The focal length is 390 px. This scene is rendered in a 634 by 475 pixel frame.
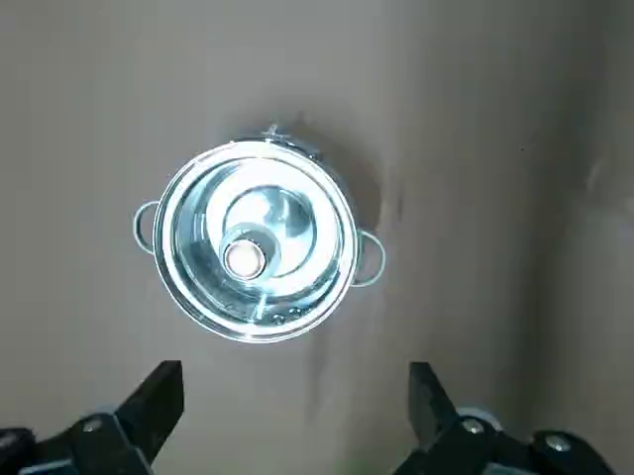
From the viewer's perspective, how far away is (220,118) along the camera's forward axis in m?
0.56

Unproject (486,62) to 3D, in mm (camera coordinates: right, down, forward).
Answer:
(231, -248, 524)

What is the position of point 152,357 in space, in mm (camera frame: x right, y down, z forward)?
(-279, 192, 639)

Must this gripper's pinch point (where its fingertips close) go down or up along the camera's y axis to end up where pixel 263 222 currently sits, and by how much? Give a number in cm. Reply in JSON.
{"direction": "up", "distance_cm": 7.8}

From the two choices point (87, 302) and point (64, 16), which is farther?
point (87, 302)

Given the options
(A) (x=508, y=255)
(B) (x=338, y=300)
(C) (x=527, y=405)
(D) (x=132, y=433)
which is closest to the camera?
(D) (x=132, y=433)

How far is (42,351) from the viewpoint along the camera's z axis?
646mm

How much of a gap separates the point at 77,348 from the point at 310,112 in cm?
54.6

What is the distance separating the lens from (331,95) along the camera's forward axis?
541 millimetres

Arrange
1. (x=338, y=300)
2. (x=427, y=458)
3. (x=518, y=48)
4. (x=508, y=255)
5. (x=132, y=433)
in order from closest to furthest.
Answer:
(x=427, y=458) → (x=132, y=433) → (x=338, y=300) → (x=518, y=48) → (x=508, y=255)

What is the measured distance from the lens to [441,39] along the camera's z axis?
1.706 feet

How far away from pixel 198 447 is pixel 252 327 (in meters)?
0.35

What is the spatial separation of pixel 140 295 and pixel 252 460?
0.35m

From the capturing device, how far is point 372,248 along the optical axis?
1.917 feet

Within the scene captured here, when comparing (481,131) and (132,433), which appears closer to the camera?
(132,433)

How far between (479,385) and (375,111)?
0.46m

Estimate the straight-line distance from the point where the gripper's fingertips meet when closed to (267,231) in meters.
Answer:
0.29

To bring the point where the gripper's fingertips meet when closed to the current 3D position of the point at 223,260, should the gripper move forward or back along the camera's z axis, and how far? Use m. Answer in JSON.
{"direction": "forward", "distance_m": 0.258}

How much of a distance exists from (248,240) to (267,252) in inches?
0.96

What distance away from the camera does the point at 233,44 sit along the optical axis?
533mm

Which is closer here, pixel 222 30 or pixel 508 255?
pixel 222 30

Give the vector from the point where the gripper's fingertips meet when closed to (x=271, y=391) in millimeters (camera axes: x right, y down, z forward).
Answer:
(-70, 198, 484)

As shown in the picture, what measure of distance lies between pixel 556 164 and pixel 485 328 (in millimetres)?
264

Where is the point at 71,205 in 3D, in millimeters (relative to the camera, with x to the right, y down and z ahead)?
(-384, -59, 592)

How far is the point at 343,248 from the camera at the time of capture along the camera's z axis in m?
0.47

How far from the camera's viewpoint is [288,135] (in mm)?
556

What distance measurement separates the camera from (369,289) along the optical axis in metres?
0.60
